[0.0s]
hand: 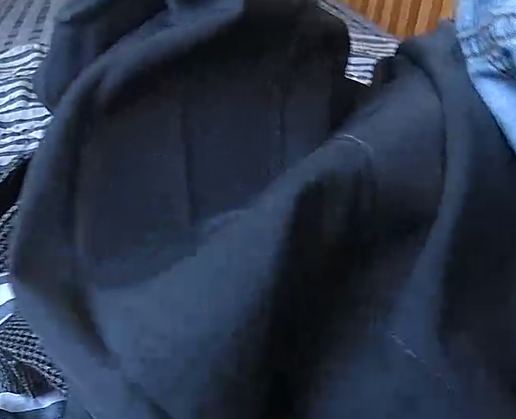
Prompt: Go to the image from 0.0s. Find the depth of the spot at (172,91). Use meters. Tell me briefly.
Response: It's roughly 0.120 m from the lens.

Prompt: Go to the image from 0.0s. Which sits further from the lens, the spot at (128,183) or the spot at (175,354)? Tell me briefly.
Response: The spot at (128,183) sits farther back.

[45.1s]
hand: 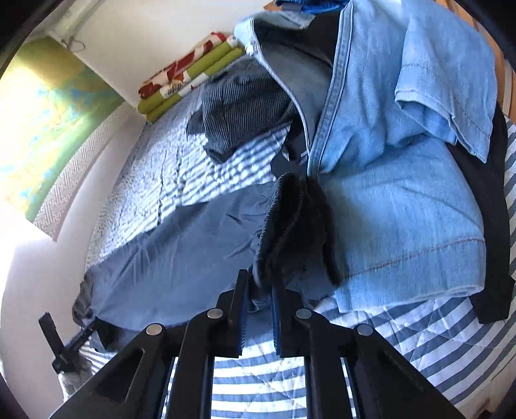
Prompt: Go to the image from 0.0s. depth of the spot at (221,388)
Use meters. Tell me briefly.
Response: It's 0.086 m away.

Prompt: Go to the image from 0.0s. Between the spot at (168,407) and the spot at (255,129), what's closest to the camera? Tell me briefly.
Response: The spot at (168,407), I think.

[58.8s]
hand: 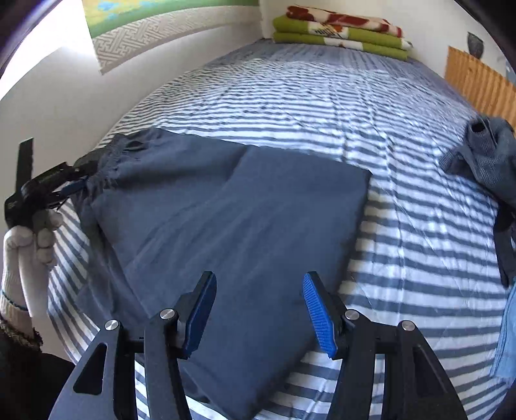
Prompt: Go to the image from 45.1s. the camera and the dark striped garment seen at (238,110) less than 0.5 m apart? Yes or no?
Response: Yes.

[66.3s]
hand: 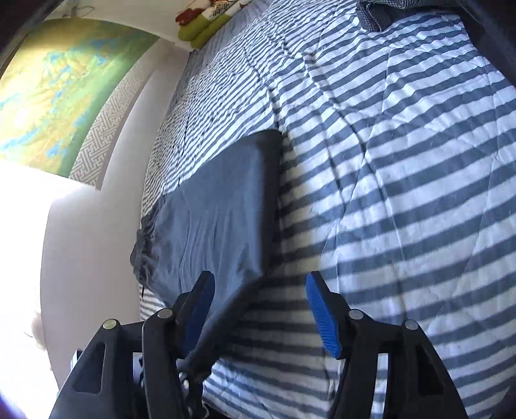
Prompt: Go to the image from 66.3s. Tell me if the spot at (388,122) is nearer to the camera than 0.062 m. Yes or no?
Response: No.

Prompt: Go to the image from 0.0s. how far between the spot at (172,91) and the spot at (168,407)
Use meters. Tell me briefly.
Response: That's roughly 0.076 m.

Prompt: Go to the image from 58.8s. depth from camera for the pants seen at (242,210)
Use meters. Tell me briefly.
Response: The camera is 0.222 m from the pants seen at (242,210).

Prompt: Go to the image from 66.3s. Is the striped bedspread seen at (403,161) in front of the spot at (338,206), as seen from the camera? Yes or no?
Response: Yes.

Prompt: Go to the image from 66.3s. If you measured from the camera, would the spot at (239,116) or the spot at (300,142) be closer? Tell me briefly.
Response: The spot at (300,142), it seems.

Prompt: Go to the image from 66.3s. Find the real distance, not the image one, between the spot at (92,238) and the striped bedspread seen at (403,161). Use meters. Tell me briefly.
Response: I'd say 0.865 m.

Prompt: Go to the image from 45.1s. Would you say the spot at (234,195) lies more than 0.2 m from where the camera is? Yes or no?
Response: Yes.

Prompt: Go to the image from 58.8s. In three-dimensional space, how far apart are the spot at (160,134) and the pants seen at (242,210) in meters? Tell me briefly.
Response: I get 0.275 m.

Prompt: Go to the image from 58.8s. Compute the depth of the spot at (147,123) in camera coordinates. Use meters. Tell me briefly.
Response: Estimated at 0.446 m.

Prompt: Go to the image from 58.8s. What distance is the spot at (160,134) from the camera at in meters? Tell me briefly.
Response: It's 0.346 m away.

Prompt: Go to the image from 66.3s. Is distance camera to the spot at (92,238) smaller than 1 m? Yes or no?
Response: Yes.

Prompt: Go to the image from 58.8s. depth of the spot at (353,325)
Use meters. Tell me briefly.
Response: Roughly 0.066 m.

